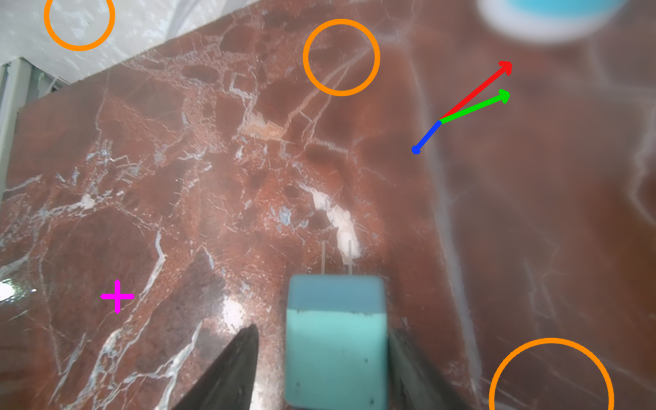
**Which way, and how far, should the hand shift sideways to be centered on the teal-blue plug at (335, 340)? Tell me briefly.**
0.5 cm right, more or less.

